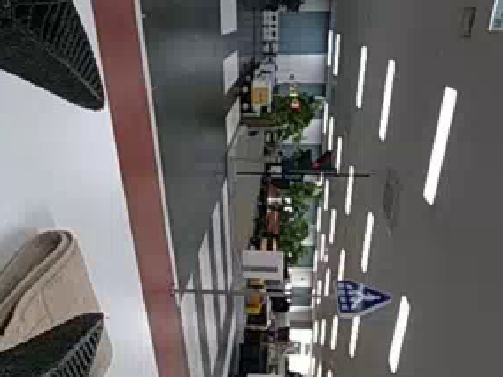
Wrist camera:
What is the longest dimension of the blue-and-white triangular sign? 46 cm end to end.
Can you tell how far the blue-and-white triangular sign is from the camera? Around 337 cm.
